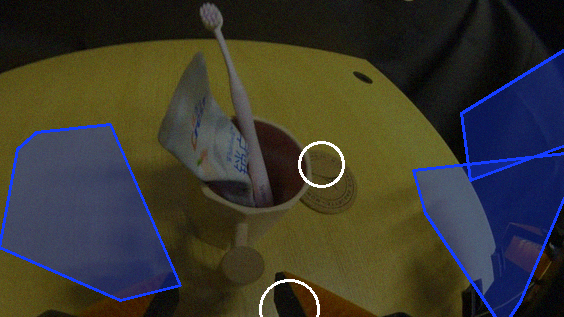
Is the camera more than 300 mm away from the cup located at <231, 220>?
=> no
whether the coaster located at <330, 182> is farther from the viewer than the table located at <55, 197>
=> yes
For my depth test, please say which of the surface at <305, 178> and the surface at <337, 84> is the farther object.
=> surface at <337, 84>
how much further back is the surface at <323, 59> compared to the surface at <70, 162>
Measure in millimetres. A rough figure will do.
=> 335
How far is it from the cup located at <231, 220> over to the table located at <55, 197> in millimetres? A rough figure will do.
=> 197
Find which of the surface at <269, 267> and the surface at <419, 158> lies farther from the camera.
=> surface at <419, 158>
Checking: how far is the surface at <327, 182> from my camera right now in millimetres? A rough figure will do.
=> 276
